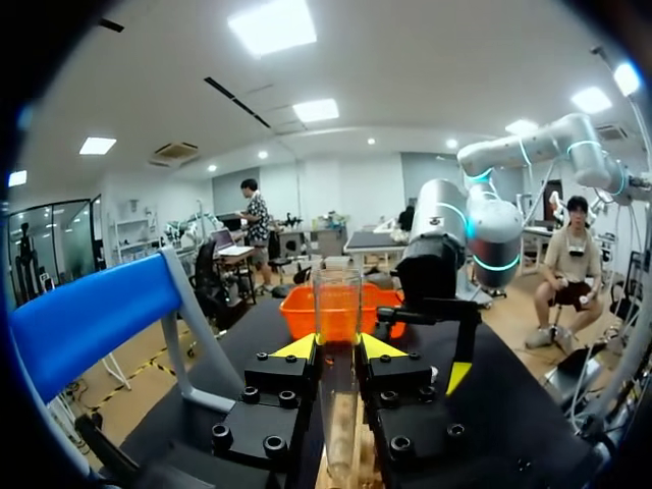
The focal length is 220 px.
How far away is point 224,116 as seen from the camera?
7.456ft

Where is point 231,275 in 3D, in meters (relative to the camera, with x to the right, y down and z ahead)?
(-1.453, 0.280, 2.737)

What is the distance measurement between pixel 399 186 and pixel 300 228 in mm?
2592

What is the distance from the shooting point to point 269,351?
43.4 centimetres

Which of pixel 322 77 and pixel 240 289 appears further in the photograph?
pixel 240 289

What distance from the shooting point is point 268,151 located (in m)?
4.04

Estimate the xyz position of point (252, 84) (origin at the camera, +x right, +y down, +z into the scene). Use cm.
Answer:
(-93.6, -189.2, 169.1)

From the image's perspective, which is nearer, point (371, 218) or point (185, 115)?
point (185, 115)

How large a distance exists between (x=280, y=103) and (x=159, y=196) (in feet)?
11.59

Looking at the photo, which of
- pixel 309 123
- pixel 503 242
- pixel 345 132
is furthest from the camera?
pixel 345 132

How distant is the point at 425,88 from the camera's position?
6.424 feet

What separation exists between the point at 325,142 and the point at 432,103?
89.19 inches

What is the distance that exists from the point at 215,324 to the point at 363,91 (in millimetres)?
3294

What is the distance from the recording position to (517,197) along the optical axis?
3503 millimetres

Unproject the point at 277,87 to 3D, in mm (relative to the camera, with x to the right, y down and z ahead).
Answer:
(-689, -1954, 1880)

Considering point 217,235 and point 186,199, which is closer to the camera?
point 217,235

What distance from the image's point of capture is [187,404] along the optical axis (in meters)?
0.24

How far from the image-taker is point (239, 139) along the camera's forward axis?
324.4 cm

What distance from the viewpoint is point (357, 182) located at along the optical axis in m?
4.99

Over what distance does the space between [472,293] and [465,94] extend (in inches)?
102.19

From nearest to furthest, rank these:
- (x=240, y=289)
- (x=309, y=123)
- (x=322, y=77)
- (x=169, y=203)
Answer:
(x=322, y=77)
(x=240, y=289)
(x=309, y=123)
(x=169, y=203)

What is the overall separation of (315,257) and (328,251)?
0.892 ft

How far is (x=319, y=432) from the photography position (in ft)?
0.75
